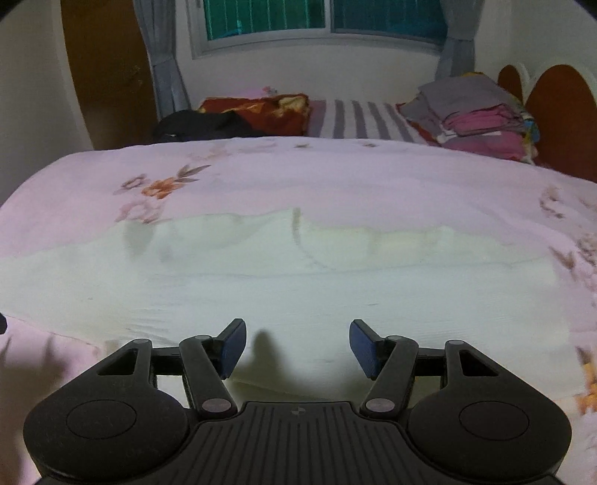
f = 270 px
Prompt: Give me the range from the camera to the spot at x=120, y=124. (Unit: centimeters) Number only.
Response: 172.2

Prompt: Give me the range from the camera to the spot at x=118, y=256. (Unit: centimeters) Number only.
Response: 24.6

Prompt: Give me the range from the camera to the spot at x=289, y=28. (Unit: centimeters) Number only.
Response: 130.1

Prompt: Give me the range from the camera to the spot at x=316, y=143. (Unit: centimeters) Number only.
Response: 40.8

Prompt: Give me the range from the camera to the spot at x=364, y=190. (Unit: centimeters) Number only.
Response: 29.9

